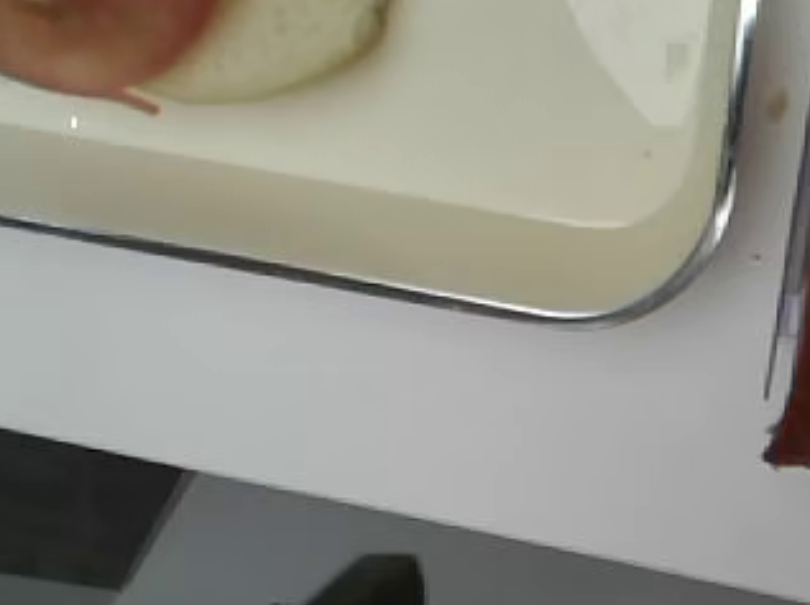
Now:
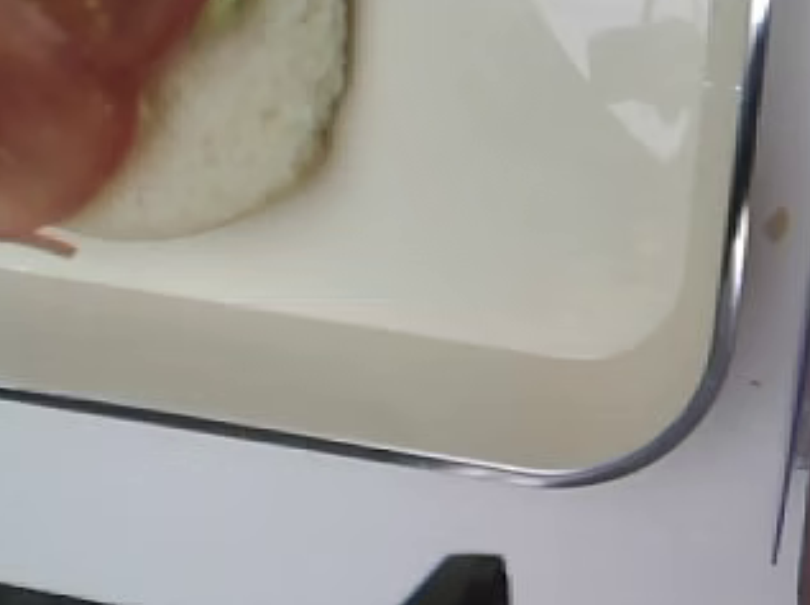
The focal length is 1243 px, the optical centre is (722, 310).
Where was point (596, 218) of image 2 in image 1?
[617, 96]
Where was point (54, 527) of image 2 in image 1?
[120, 385]
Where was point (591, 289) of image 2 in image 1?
[611, 163]
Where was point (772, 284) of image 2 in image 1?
[772, 161]
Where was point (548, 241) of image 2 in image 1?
[573, 117]
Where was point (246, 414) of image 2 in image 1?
[302, 259]
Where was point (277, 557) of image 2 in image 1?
[319, 417]
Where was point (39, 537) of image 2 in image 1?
[105, 395]
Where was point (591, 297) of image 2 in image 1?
[610, 171]
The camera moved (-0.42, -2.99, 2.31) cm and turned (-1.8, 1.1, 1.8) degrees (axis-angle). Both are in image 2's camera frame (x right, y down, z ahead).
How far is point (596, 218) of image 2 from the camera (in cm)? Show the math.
Match in image 1: (617, 96)
Lens distortion: small
Without the rotation = (617, 96) rotated by (1.8, -1.1, -1.8) degrees = (585, 59)
Shift in y = 59 - 218 = -159 px
Pixels from centre = 59 - 310 = -251 px
Depth = (focal length * move down - pixels from centre * move ahead) / shift = (1243 * (-2.99) - (-251) * 2.31) / (-159) = (-3716.57 - (-579.81)) / (-159) = -3136.76 / (-159) = 19.7 cm
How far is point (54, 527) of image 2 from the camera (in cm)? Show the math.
Match in image 1: (120, 385)
Lens distortion: too large to triangulate
Depth by eye ~ 24.1 cm
